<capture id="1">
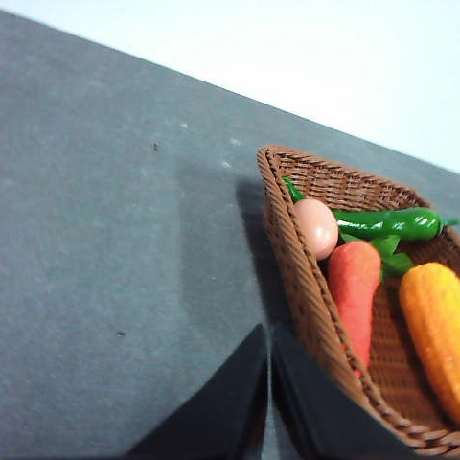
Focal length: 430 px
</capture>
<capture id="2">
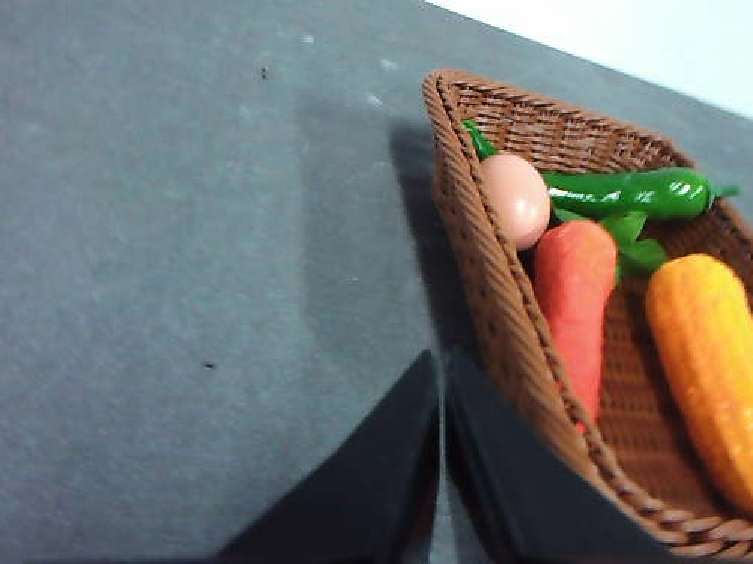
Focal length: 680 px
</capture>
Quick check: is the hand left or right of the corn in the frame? left
